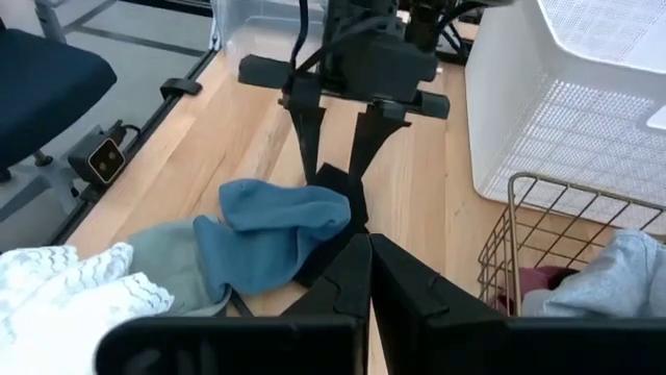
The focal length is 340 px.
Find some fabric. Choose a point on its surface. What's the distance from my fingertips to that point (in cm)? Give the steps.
Where the fingertips would meet: pixel (367, 246), depth ≈ 10.9 cm
Fabric: pixel (283, 219), depth ≈ 36.0 cm
Forward = object depth - fingertip depth = 36.0 - 10.9 = 25.1 cm
Right of the fingertips ≈ -6.5 cm
Down from the fingertips ≈ 1.3 cm
Straight-line distance = sqrt(forward^2 + right^2 + down^2) = sqrt(25.1^2 + (-6.5)^2 + 1.3^2) = 26.0 cm
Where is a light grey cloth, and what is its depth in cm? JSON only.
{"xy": [616, 290], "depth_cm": 28.1}
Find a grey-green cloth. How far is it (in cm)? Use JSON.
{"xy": [168, 254], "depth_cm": 33.5}
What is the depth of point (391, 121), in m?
0.291
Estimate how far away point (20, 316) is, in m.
0.213
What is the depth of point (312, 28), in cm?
50.1
